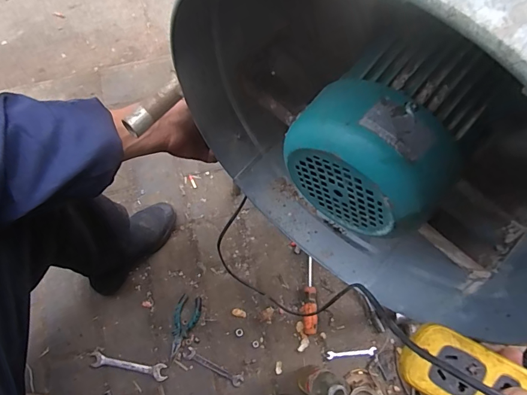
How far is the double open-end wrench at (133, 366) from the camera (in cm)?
88.1
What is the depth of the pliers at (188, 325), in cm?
89.1
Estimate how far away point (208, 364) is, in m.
0.87
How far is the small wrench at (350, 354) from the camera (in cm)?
88.8
